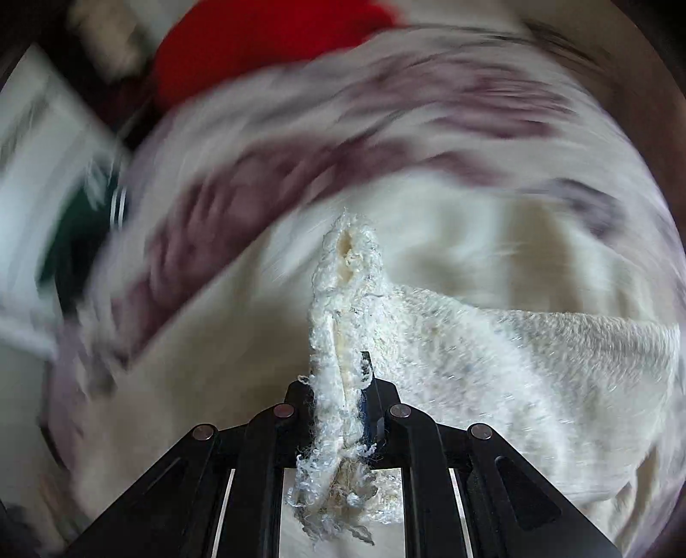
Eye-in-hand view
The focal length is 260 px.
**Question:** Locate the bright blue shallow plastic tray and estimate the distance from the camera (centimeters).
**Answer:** There isn't a bright blue shallow plastic tray in this view.

**Question:** For this image, determine the depth of the purple flowered bed cover seen at (266, 172). Give it in centimeters. Roughly is fine.
**Answer:** Approx. 21 cm

